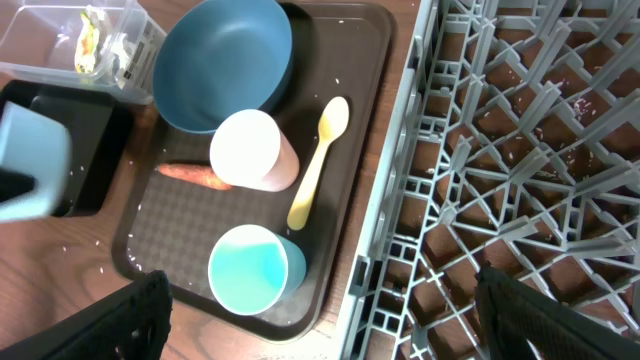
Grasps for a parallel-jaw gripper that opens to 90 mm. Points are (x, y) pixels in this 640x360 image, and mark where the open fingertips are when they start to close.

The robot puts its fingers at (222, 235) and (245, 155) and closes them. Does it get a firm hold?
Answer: No

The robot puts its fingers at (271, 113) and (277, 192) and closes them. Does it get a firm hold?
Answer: Yes

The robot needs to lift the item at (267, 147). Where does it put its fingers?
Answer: [[235, 192], [281, 120]]

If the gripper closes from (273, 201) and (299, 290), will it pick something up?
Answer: No

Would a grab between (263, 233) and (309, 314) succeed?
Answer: No

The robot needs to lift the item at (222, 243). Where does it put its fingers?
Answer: [[268, 222], [268, 315]]

